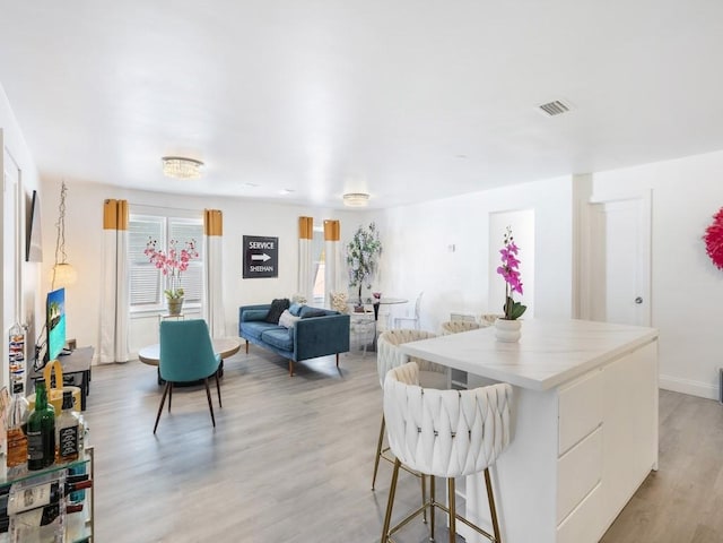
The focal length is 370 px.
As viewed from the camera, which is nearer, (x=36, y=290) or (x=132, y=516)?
(x=132, y=516)

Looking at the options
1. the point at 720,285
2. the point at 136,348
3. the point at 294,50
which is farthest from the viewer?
the point at 136,348

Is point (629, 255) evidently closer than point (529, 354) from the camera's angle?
No

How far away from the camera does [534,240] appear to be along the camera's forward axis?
4992mm

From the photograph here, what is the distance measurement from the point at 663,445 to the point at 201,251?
618cm

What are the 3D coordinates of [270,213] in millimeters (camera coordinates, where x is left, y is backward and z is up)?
(1686, -6789, 1079)

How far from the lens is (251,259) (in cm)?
659

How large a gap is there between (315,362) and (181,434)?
2393mm

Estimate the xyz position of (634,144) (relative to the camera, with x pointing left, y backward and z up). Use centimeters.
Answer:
(-255, -343, 119)

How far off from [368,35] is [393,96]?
2.24ft

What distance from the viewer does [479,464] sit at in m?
1.43

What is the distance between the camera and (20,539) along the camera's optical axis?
1.43 m

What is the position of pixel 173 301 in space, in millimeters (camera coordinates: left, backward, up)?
(2268, -4414, -361)

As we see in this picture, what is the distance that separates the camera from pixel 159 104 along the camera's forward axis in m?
2.52

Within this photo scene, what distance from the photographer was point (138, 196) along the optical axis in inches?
217

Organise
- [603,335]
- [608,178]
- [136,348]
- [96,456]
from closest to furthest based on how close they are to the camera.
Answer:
[603,335]
[96,456]
[608,178]
[136,348]

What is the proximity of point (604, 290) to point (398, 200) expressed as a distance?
3.44 metres

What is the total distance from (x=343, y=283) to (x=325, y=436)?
490cm

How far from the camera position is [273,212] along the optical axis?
22.4ft

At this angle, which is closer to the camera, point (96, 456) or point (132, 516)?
point (132, 516)

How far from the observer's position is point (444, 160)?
13.0ft

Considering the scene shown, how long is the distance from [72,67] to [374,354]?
4.87 meters

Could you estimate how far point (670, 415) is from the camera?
3418 millimetres
